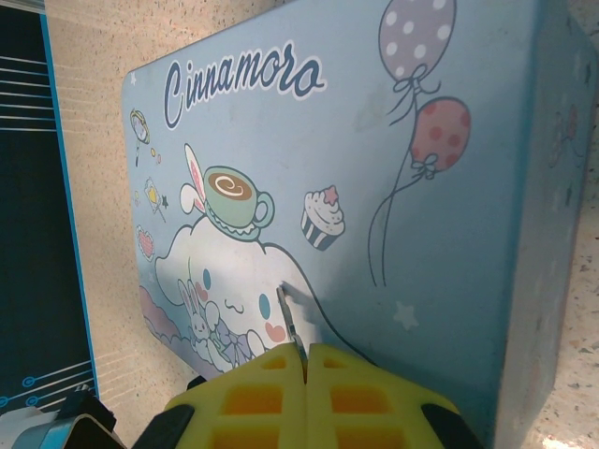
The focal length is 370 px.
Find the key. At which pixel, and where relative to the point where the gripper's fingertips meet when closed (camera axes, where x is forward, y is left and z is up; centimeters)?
(288,313), offset (0.6, 0.5, 1.2)

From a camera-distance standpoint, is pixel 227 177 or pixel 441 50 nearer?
pixel 441 50

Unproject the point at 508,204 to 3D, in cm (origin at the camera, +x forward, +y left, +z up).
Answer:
(6.0, -3.4, 0.4)

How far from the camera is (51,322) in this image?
64.5cm

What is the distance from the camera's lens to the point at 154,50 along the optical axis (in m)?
0.305

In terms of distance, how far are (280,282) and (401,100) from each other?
0.057 metres

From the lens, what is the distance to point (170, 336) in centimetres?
16.9

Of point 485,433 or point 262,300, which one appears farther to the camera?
point 262,300

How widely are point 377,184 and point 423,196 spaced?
0.010m

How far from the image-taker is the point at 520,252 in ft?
0.207

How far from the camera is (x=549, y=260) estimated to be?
0.279ft

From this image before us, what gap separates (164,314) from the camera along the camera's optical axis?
170 millimetres

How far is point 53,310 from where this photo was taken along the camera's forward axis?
646 mm

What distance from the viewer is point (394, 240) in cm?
7.5

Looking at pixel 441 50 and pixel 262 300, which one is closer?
pixel 441 50

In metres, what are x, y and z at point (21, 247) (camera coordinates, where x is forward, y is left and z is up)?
(0.608, 0.470, -0.032)

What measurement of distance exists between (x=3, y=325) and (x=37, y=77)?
418mm

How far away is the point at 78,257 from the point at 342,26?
0.719 meters
